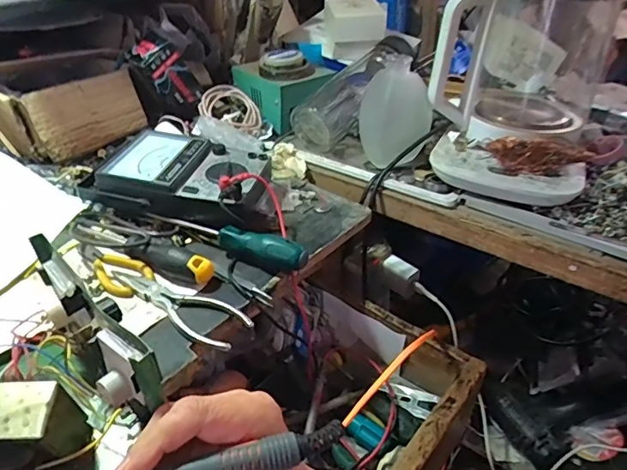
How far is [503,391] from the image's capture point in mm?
768

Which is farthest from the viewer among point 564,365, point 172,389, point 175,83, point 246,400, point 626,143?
point 564,365

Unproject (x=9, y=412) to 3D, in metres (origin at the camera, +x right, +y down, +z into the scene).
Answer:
(-0.180, 0.105, 0.297)

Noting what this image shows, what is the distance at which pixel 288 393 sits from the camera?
22.77 inches

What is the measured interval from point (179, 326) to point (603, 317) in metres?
0.646

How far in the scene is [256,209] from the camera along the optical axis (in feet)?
1.888

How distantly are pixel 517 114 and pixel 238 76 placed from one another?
392 millimetres

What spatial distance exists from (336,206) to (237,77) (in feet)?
0.958

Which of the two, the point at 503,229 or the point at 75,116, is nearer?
the point at 503,229

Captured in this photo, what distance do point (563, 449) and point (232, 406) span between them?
588mm

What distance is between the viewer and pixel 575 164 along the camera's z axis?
0.554 meters

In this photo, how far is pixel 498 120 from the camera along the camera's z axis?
591 mm

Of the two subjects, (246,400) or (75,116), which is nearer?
(246,400)

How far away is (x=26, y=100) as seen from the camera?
587mm

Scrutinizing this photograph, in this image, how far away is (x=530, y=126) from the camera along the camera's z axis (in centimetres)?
58.5

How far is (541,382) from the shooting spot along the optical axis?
0.779 m

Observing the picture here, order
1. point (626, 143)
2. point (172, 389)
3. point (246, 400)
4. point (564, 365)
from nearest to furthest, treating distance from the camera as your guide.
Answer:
point (246, 400)
point (172, 389)
point (626, 143)
point (564, 365)

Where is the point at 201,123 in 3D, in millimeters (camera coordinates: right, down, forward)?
(-143, -142, 639)

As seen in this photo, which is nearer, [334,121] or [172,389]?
[172,389]

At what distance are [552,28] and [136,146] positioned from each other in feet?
1.716

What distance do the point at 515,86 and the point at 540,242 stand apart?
0.307 metres

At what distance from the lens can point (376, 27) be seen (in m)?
0.799

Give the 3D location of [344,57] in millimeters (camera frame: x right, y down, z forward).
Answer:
(50, -289, 815)
